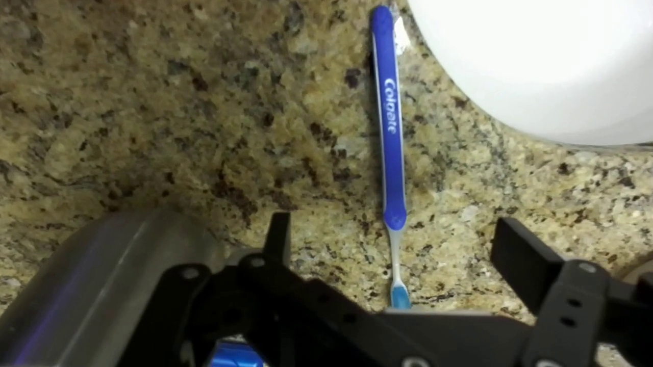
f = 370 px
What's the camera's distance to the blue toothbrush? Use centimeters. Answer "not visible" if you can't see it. 17.7 centimetres
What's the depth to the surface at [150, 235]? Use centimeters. 17.9 centimetres
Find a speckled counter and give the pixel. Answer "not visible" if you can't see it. [229, 117]
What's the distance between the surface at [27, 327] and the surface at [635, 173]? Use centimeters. 29.2 centimetres
